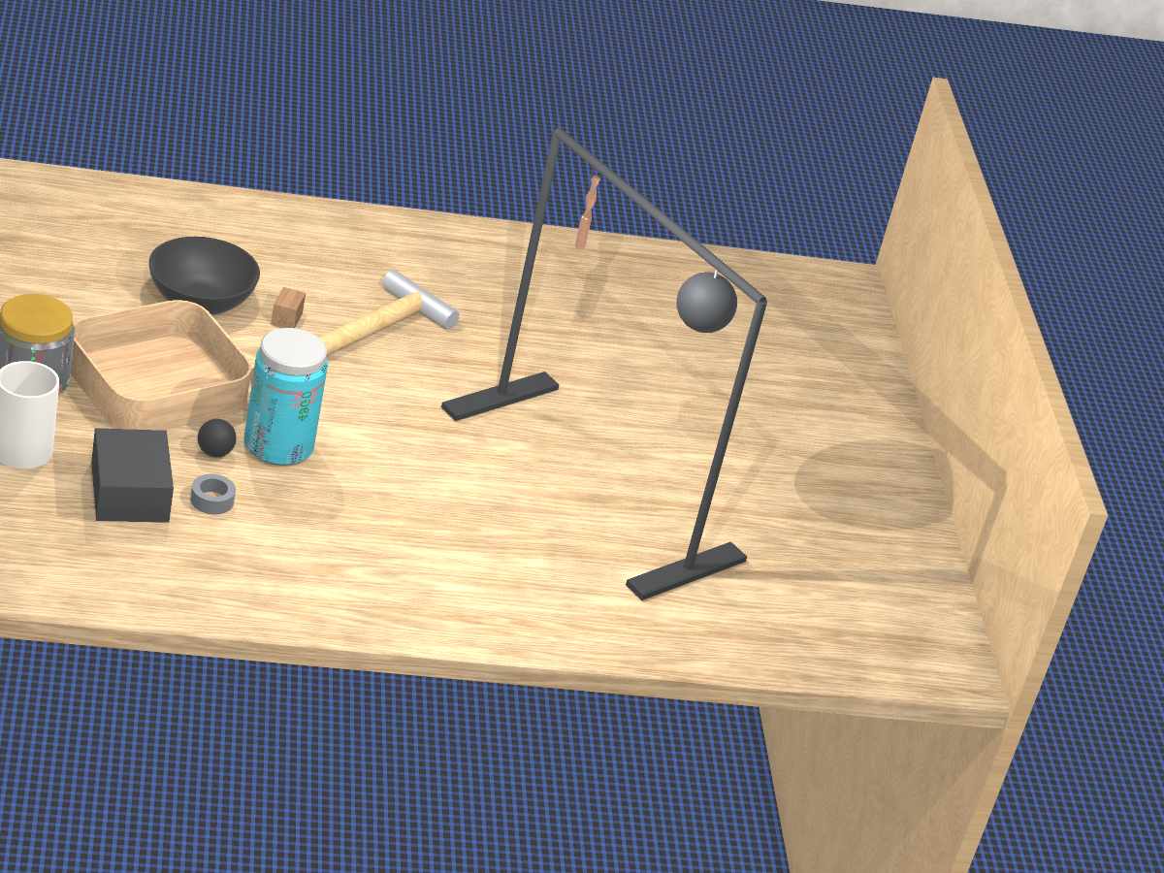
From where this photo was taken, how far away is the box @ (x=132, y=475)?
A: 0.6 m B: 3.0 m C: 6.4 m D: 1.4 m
B
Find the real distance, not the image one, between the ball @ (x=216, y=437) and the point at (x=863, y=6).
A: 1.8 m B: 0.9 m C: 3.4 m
C
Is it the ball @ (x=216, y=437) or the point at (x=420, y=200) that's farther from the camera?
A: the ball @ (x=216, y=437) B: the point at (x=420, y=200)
B
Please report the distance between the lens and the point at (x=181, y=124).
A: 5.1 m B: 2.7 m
A
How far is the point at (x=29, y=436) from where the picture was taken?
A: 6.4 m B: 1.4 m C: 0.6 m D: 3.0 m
D
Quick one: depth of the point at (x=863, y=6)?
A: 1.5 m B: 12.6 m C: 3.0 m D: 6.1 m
D
